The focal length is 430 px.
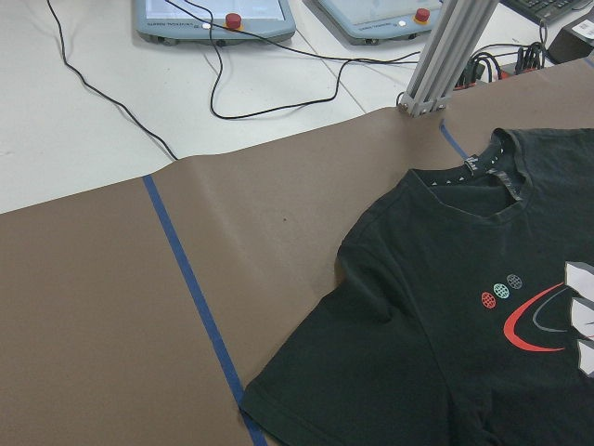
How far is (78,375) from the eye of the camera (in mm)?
363

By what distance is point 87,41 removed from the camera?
2.545 ft

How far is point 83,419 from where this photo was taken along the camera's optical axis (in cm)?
34.5

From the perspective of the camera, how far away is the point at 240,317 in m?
0.41

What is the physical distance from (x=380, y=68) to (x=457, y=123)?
0.958 ft

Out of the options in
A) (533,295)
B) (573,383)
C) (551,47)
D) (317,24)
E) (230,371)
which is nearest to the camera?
(230,371)

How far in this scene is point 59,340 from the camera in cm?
37.7

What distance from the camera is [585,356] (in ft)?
1.43

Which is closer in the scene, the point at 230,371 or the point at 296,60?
the point at 230,371

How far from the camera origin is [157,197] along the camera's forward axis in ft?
1.56

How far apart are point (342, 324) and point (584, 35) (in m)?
0.95

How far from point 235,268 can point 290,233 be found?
0.07 m

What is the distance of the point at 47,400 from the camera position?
13.75 inches

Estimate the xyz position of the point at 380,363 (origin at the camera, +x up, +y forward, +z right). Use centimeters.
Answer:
(-12.8, 40.1, 7.8)

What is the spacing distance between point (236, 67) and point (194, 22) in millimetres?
115

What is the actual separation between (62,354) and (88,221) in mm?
139

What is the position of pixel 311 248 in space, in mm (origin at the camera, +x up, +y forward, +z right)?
(-25, 469, 15)

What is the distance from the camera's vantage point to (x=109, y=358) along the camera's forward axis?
0.38 m

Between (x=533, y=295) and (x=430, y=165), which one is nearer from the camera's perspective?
(x=533, y=295)

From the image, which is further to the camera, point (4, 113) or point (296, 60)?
point (296, 60)

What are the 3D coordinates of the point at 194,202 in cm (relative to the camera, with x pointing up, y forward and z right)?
(2.6, 48.0, -11.4)

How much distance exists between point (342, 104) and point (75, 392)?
2.010ft

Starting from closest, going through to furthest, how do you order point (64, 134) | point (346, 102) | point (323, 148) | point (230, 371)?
1. point (230, 371)
2. point (323, 148)
3. point (64, 134)
4. point (346, 102)
